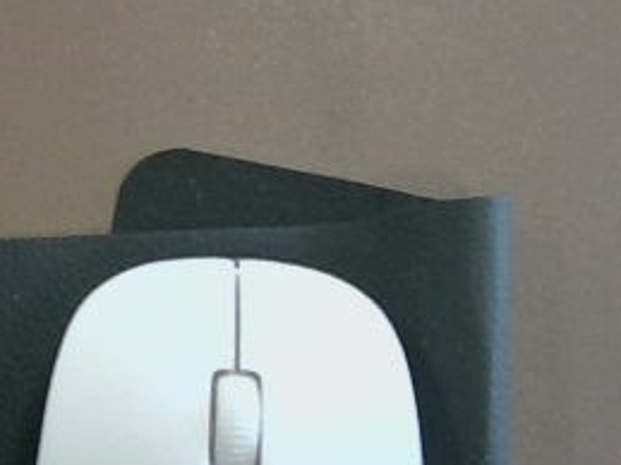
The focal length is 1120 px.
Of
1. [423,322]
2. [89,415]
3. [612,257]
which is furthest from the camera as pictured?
[612,257]

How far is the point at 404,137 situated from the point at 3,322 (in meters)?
0.079

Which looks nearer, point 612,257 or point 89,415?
point 89,415

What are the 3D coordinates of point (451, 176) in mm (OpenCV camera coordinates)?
(26, -10, 206)

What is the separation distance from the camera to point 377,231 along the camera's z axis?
0.633 ft

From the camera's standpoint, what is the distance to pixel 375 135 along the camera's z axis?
0.204 metres

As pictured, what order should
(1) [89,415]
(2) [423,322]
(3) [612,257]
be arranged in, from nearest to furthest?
(1) [89,415]
(2) [423,322]
(3) [612,257]

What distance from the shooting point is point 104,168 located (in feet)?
0.629

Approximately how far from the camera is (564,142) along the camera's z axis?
0.212 meters

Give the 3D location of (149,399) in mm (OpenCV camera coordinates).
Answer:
(-24, 25, 163)

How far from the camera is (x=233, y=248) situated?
19.2cm

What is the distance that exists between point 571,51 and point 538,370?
6.1cm

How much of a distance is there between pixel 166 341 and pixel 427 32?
0.082 meters

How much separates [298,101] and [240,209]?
2.3 centimetres

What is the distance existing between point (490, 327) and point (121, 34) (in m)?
0.082

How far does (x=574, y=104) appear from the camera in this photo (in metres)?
0.214

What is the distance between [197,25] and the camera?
7.92 inches

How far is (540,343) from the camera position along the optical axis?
203 millimetres

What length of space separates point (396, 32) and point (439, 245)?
0.044 m

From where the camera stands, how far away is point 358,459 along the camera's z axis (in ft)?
0.547

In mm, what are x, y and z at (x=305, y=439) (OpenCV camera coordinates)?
(-1, 31, 165)

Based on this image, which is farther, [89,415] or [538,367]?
[538,367]
